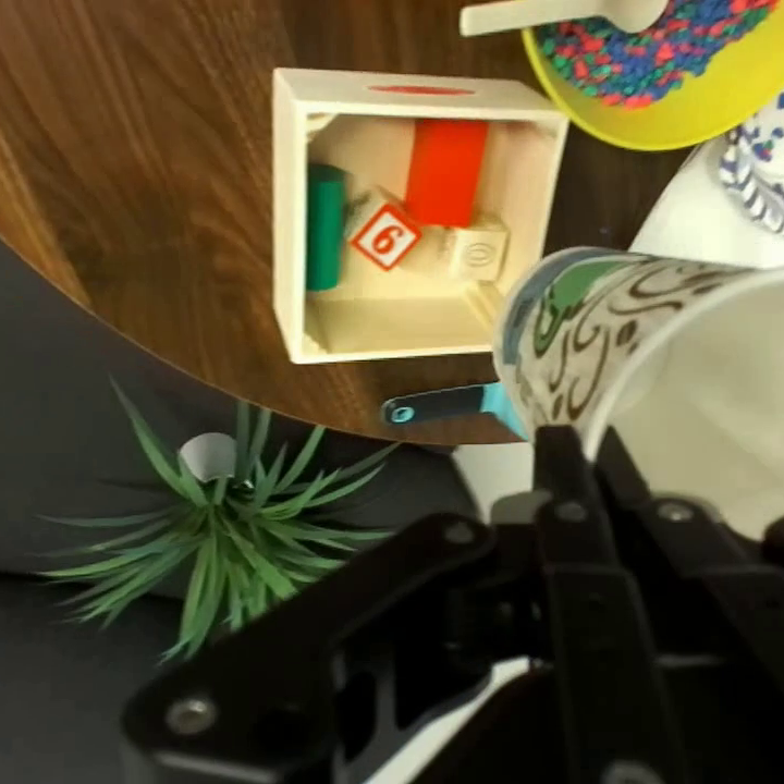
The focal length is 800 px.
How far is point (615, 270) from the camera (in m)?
0.205
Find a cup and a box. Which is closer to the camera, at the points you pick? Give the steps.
Cup: pixel (769, 379), depth: about 21.0 cm
Box: pixel (402, 311), depth: about 46.3 cm
Depths: 21.0 < 46.3
Closer to the camera: cup
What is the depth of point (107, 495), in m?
1.284
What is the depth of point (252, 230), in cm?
43.1
